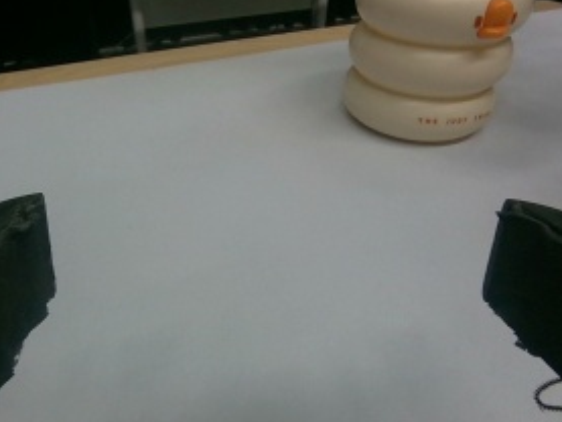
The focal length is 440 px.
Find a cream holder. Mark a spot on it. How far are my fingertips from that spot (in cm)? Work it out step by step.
Where the fingertips would meet: at (267, 222), depth ≈ 11.2 cm
Cream holder: at (431, 49), depth ≈ 25.5 cm
Forward = object depth - fingertip depth = 25.5 - 11.2 = 14.3 cm
Right of the fingertips ≈ 10.9 cm
Down from the fingertips ≈ -9.2 cm
Straight-line distance = √(forward² + right² + down²) = √(14.3² + 10.9² + (-9.2)²) = 20.2 cm
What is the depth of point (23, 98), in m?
0.356
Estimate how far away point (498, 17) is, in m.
0.235
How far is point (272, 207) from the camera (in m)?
0.244
